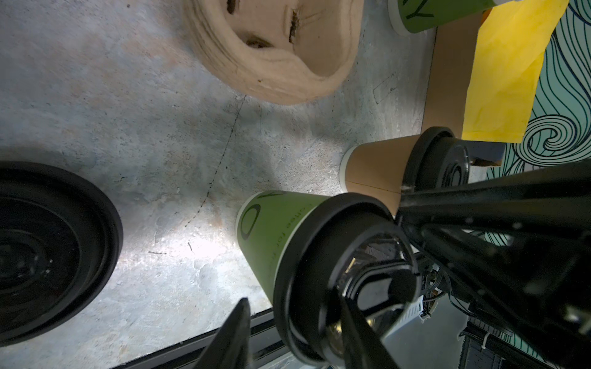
What's the distance to the brown cup at (374, 169) from the camera position? Measure in mm. A rough figure will do. Spell it out. -> Two hundred millimetres.
How much distance separates the camera from pixel (336, 336)? Measure in mm. A rough figure will do. Spell it out. -> Ninety-two millimetres.
What's the distance from my viewpoint to pixel (57, 136)? Measure in mm. A rough figure will do. Spell it out. -> One hundred twenty-one millimetres.
Report the depth value at pixel (531, 278). Measure in mm. A rough figure will do. Spell it out. -> One hundred two millimetres.
Tell me the distance from the viewpoint to pixel (447, 158). Measure in mm. A rough figure will do. Spell it out. -> One hundred sixty-three millimetres.
